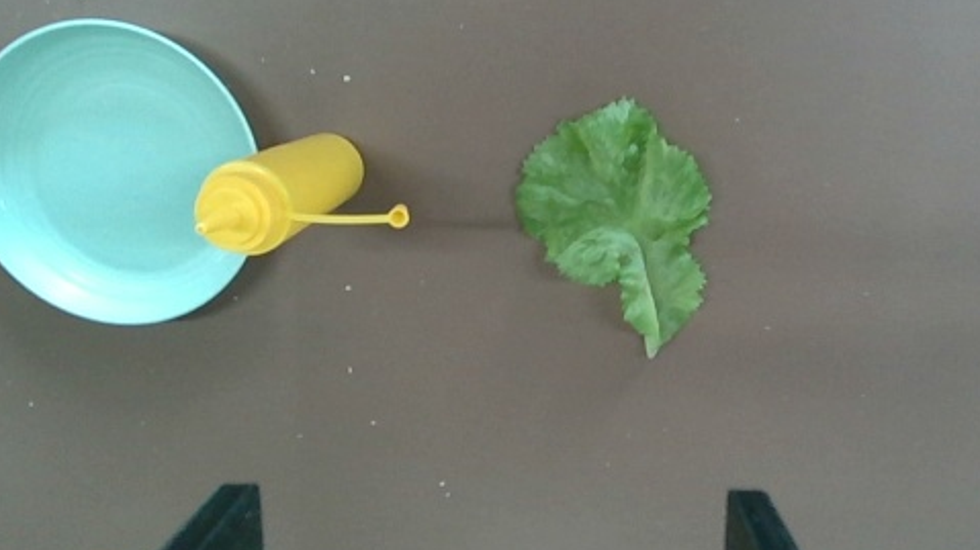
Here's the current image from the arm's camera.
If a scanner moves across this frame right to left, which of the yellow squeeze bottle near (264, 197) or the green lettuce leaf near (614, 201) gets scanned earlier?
the green lettuce leaf
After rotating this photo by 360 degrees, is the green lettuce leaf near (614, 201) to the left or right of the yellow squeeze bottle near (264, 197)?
right
